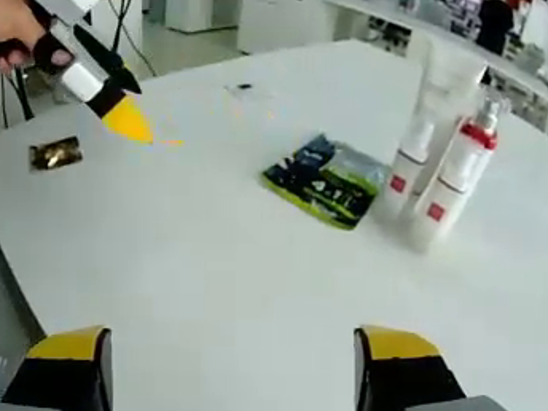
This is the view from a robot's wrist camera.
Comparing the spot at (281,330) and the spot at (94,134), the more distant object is the spot at (94,134).
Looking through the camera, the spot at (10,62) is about 203 millimetres away.
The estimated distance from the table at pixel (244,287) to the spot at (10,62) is 277 millimetres.
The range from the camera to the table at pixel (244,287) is 251 millimetres.
